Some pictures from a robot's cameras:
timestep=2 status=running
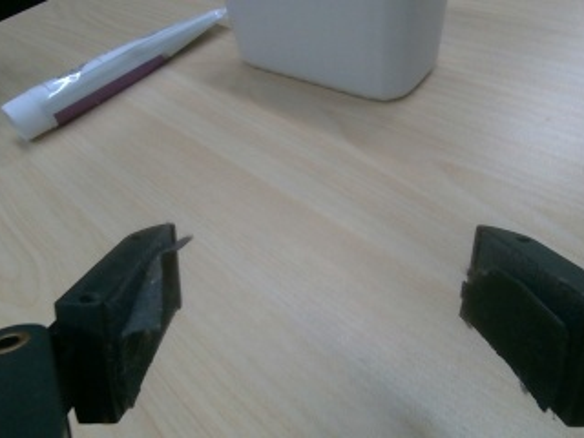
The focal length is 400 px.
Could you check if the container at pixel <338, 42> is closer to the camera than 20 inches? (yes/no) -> Yes
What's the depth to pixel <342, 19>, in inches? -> 9.1 inches
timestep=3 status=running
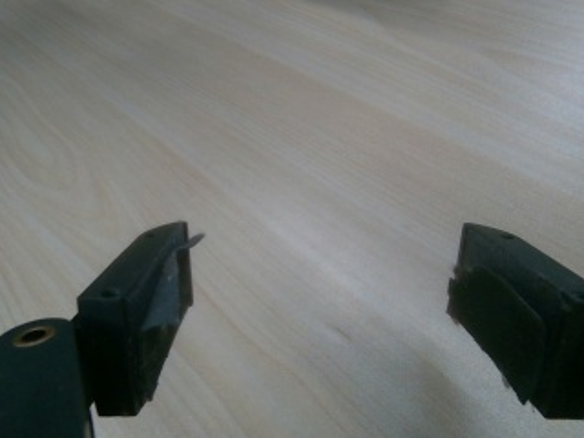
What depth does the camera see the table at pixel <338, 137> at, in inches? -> 7.4 inches
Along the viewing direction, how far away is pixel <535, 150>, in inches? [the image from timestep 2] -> 8.4 inches
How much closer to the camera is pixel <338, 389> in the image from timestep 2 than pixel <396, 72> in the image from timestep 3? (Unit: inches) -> 2.3 inches
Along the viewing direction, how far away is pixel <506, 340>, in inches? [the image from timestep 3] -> 3.2 inches
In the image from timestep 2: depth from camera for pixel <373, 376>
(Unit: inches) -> 6.0 inches
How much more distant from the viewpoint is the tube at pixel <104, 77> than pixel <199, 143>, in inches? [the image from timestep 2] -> 1.5 inches
